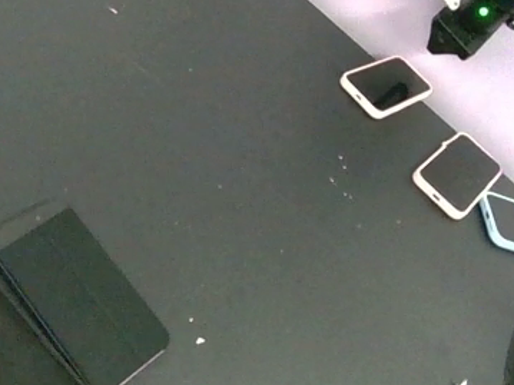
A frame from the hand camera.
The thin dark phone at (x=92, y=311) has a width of 0.07 meters.
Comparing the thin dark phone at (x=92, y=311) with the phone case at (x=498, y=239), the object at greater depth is the phone case.
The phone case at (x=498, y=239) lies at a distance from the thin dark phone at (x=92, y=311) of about 0.47 meters.
